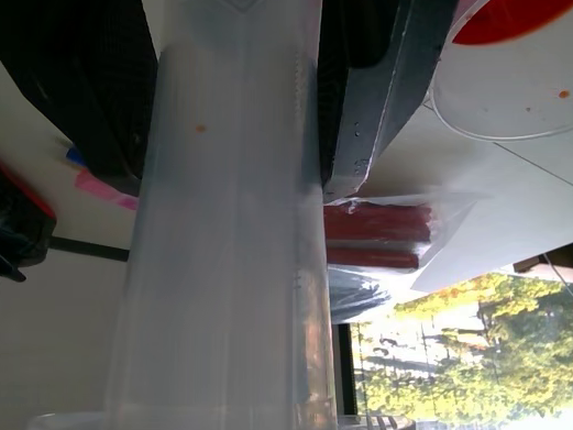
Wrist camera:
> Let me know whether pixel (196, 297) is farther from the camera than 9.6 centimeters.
no
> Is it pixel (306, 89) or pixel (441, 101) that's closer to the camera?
pixel (306, 89)
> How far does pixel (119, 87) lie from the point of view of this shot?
6.8 centimeters
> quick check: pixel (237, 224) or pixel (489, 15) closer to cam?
pixel (237, 224)
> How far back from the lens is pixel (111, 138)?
6.9 centimeters
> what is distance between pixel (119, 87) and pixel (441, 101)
16.8 centimeters
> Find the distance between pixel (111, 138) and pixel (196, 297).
2.8 centimeters
